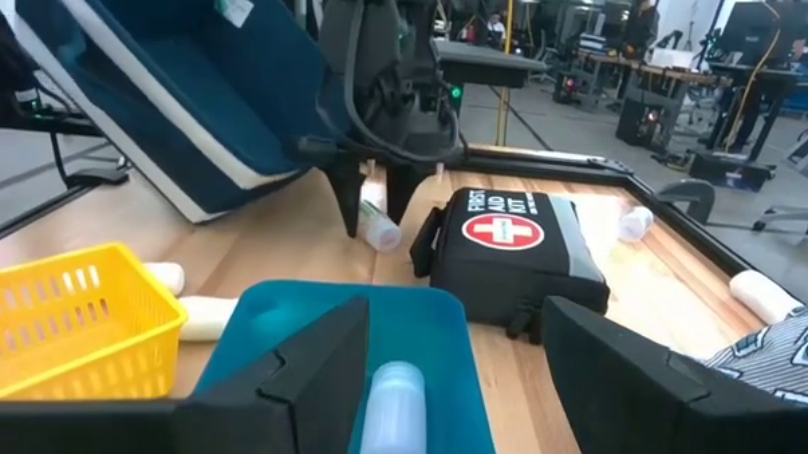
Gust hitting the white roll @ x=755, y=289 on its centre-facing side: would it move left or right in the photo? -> Right
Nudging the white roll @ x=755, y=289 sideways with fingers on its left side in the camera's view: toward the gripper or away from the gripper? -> Away from the gripper
